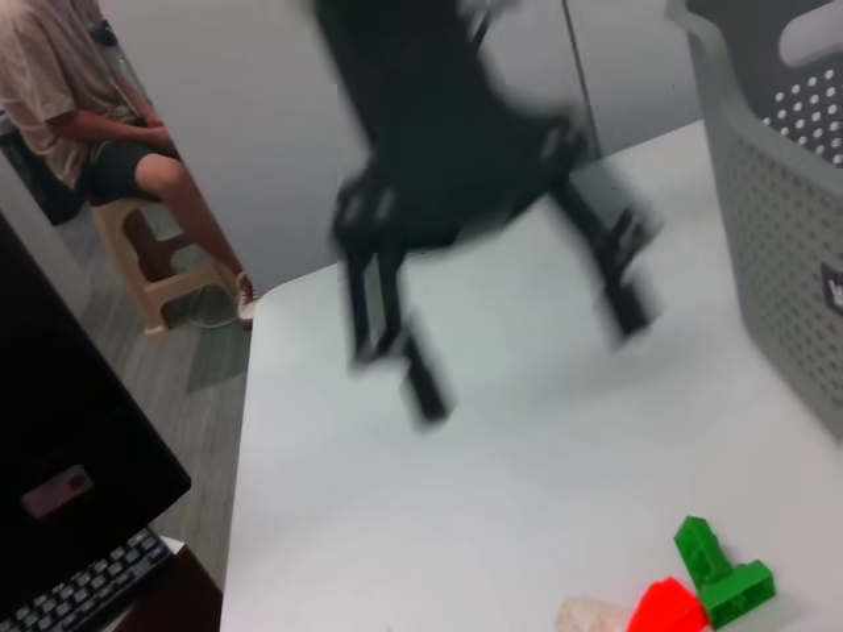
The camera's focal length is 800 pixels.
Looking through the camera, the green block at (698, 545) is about 35.4 centimeters away.
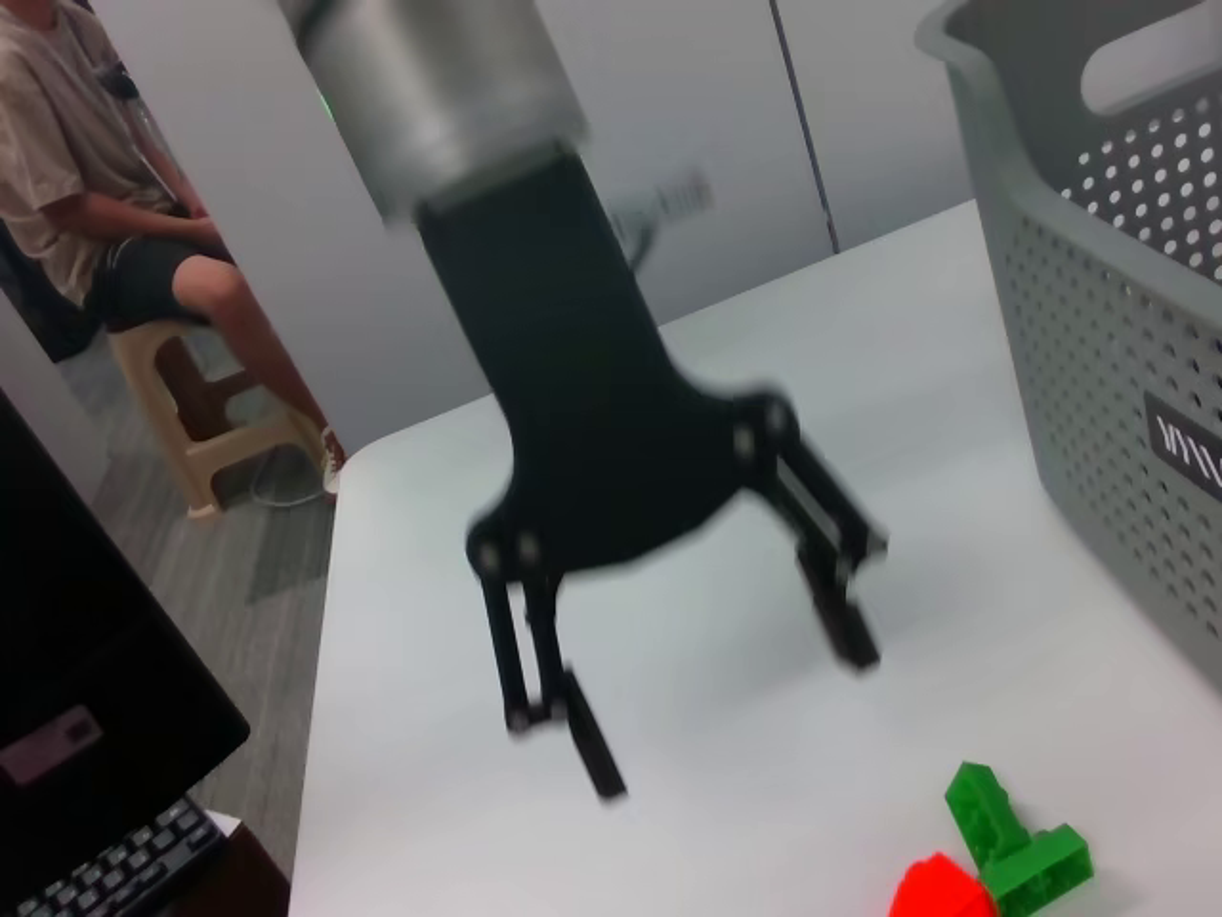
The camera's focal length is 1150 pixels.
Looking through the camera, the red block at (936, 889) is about 33.4 centimeters away.
